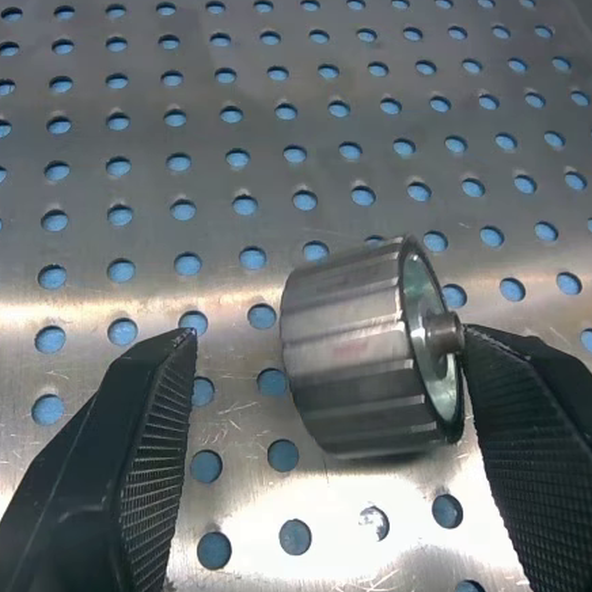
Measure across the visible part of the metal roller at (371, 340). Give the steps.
Actual size: about 4.1 cm
Edges: (349, 252), (401, 453)
Apparent size = sqrt((401 - 349)^2 + (453 - 252)^2) = 208 px
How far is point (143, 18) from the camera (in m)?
0.193
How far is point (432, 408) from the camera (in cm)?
9.6
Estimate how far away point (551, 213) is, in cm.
16.4
